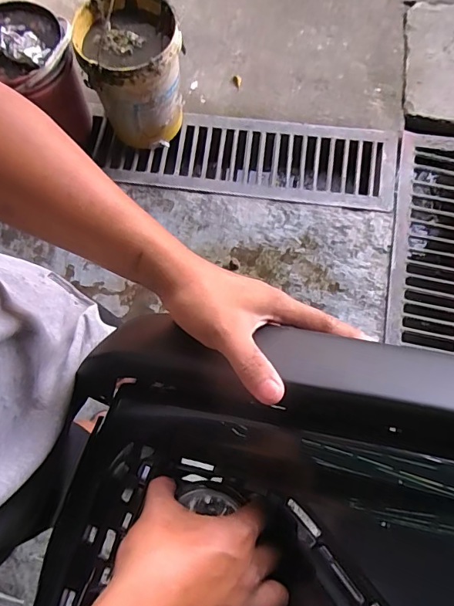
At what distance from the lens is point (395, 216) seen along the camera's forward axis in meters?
1.56

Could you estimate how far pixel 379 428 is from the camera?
1.005 ft

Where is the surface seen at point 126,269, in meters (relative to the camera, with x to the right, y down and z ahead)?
(-0.083, -0.028, 0.364)

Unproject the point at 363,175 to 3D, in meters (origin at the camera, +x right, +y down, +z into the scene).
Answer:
(0.482, -0.452, 1.599)

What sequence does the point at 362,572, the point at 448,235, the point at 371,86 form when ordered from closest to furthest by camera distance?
the point at 362,572, the point at 448,235, the point at 371,86

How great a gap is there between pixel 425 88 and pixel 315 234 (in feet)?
2.38

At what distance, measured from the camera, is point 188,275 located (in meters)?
0.34

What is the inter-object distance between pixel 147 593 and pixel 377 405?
189mm

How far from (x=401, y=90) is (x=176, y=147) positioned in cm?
84.2

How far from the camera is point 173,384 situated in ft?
1.26

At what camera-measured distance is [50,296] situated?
56.8 centimetres

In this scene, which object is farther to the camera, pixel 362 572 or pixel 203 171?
pixel 203 171

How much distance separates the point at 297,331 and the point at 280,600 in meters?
0.20

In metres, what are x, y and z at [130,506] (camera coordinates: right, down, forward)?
(-0.098, 0.206, 0.448)

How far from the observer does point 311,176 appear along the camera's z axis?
165.9 centimetres

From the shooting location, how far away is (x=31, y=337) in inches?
16.80

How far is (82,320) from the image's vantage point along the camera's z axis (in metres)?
0.56

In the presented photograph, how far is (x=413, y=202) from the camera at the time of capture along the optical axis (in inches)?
61.54

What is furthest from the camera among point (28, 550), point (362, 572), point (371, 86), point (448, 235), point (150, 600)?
point (371, 86)

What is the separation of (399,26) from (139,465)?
6.438ft

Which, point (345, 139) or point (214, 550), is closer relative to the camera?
point (214, 550)

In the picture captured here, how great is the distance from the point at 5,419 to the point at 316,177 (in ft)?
4.85

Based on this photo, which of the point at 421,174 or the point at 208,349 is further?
the point at 421,174
